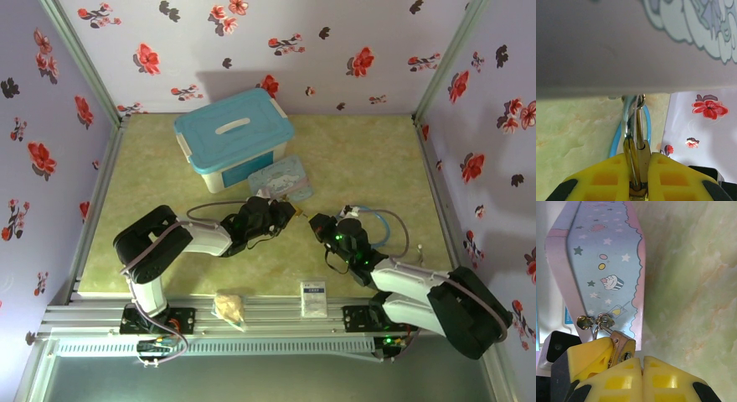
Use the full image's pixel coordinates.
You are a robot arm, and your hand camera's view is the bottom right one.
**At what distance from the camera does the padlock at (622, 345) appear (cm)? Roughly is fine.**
I'd estimate 12cm.

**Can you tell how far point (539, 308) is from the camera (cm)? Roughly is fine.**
Point (539, 308) sits about 30cm away.

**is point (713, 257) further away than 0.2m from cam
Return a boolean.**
False

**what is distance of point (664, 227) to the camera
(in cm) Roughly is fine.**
It's roughly 23cm from the lens.

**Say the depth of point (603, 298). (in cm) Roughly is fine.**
About 15cm from the camera.

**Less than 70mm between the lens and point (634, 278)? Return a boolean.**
False

